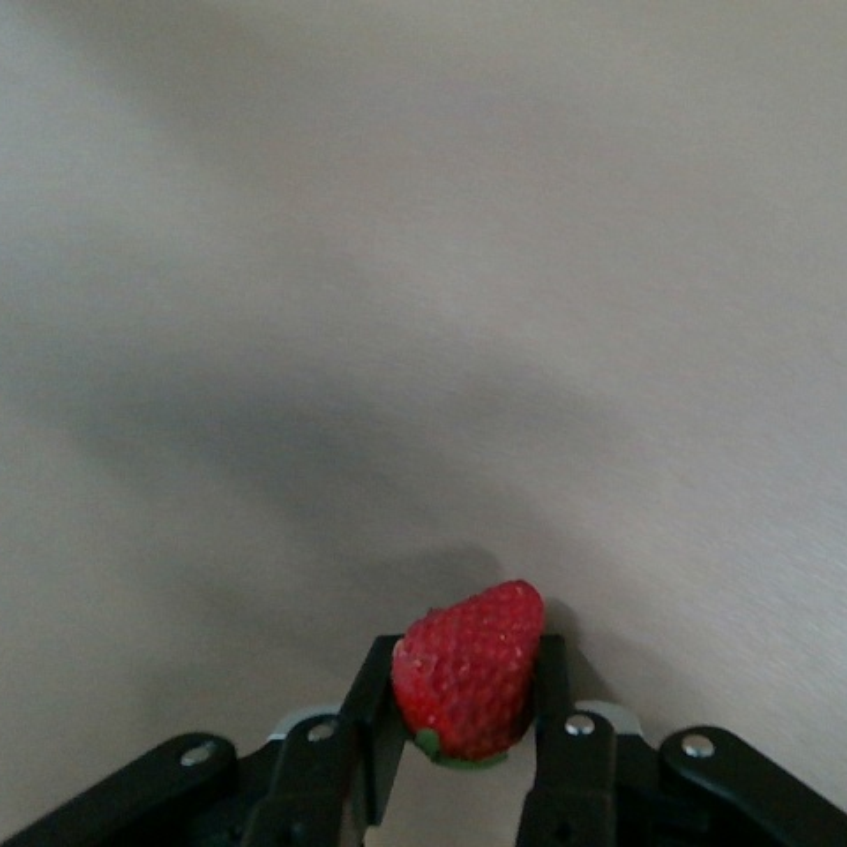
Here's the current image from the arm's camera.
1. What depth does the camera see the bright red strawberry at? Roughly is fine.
approx. 132 millimeters
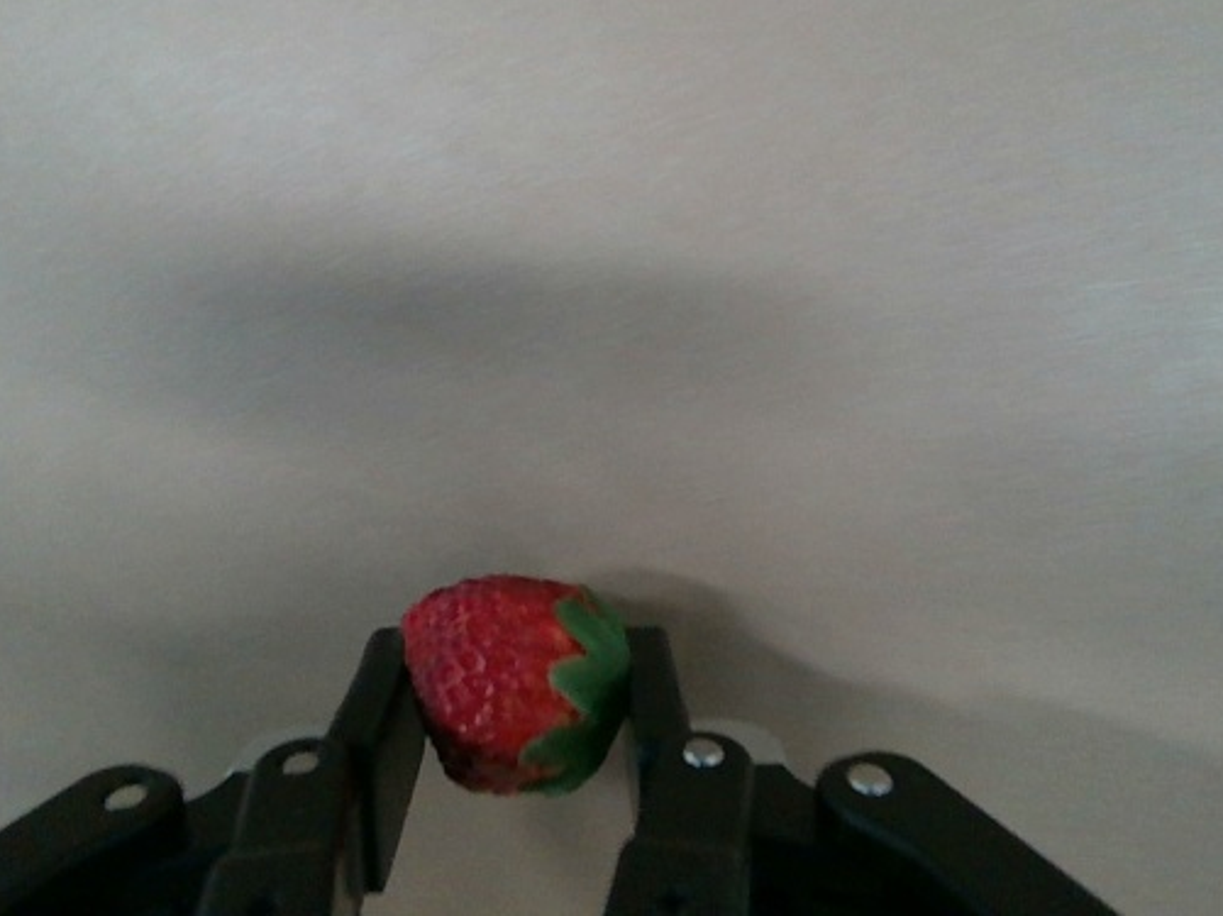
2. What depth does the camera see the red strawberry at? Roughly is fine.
approx. 135 millimeters
